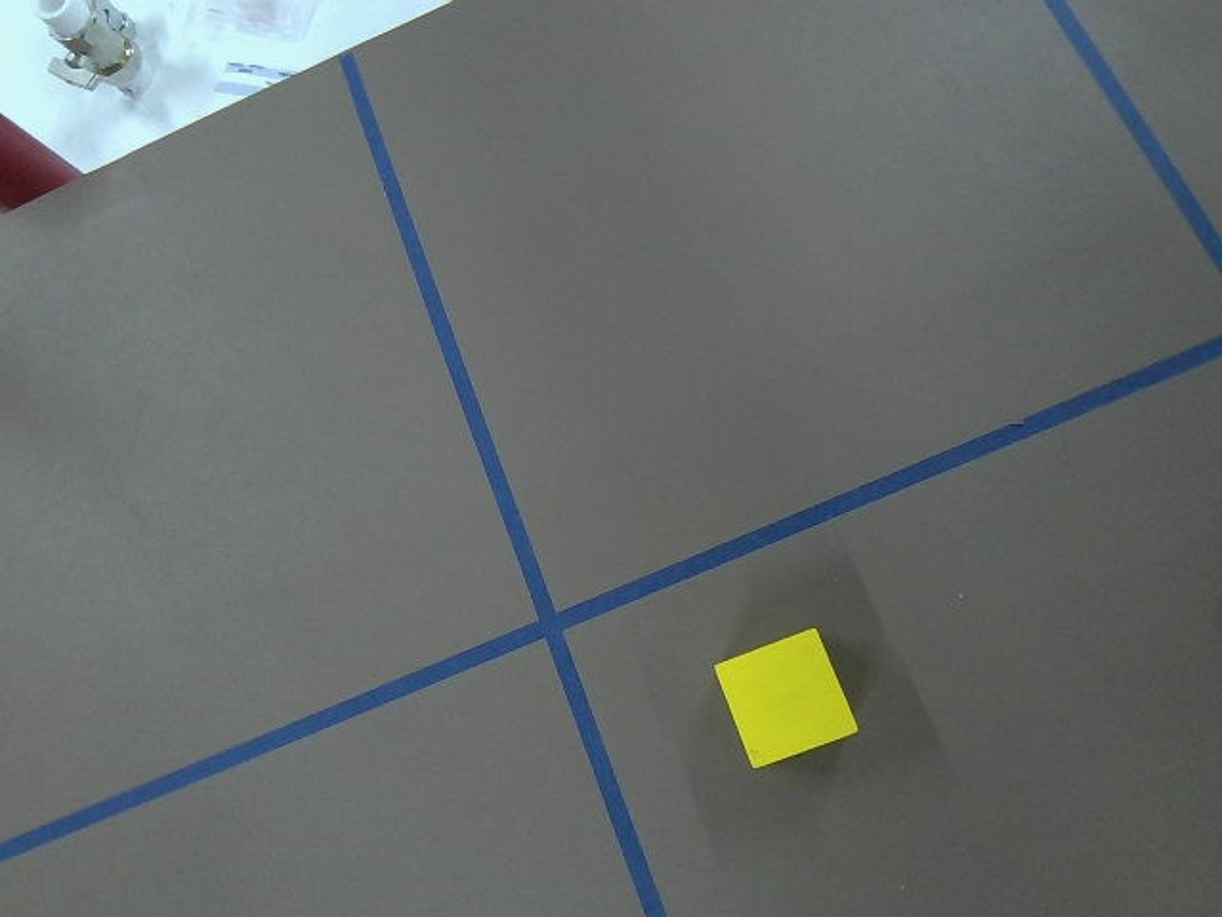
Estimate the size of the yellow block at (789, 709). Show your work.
Physical size ≈ 4.8 cm
Endpoints: (766, 647), (805, 750)
Size in the image = √((805 − 766)² + (750 − 647)²) = 110 px
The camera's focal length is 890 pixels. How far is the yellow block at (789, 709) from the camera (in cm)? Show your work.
Distance = focal length × physical size ÷ size in the image = 890 × 4.8 ÷ 110 = 38.8 cm
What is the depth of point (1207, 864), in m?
0.406
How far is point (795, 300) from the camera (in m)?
0.497
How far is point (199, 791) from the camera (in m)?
0.491
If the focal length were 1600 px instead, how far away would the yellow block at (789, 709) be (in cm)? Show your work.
Distance = focal length × physical size ÷ size in the image = 1600 × 4.8 ÷ 110 = 69.8 cm
